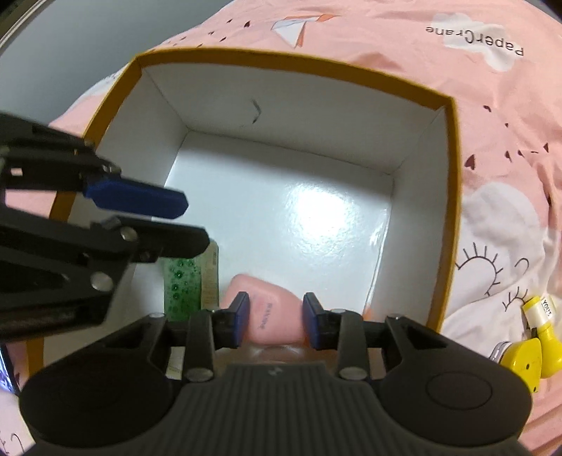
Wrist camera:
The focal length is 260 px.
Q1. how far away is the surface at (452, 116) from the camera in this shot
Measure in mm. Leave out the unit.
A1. 96

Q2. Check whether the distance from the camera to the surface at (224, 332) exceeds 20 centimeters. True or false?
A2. False.

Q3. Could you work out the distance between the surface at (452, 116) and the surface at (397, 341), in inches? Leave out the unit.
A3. 4.1

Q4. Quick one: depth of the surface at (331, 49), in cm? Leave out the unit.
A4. 22.7

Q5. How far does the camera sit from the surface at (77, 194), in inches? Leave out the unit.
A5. 5.5

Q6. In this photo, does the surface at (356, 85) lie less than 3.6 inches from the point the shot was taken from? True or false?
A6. False.

